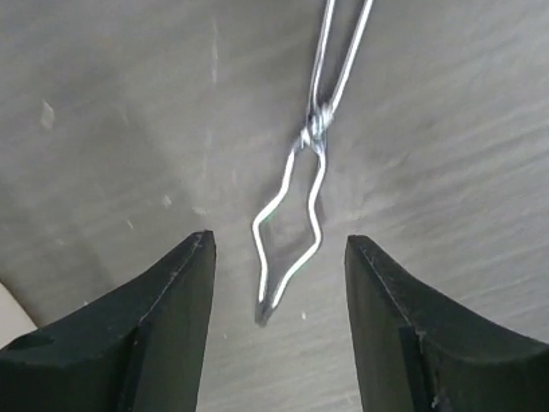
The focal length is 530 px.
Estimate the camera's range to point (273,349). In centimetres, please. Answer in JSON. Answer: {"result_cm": 30.4}
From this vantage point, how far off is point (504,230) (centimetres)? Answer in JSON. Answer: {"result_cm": 25.5}
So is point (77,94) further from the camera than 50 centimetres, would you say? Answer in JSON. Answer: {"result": false}
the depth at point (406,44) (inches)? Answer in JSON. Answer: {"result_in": 8.9}
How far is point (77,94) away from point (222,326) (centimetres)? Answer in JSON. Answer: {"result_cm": 14.7}
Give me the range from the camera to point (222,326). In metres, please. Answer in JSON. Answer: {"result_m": 0.302}
